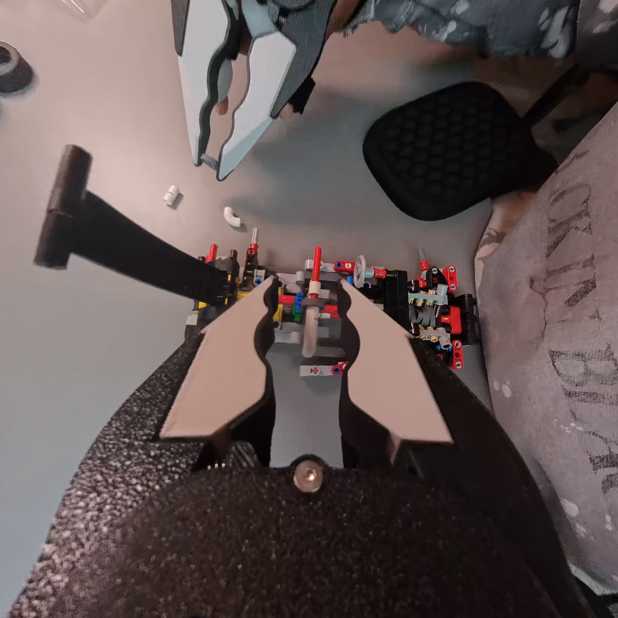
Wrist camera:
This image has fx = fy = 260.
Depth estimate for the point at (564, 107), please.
I'd estimate 130.4 centimeters.

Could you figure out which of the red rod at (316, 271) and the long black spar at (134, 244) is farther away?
The red rod is further.

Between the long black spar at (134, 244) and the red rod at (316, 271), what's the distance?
It comes to 10.2 centimeters.

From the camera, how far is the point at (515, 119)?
Around 27.8 centimeters.

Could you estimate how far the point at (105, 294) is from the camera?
Its depth is about 21.2 centimeters.

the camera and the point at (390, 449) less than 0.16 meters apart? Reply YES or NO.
YES

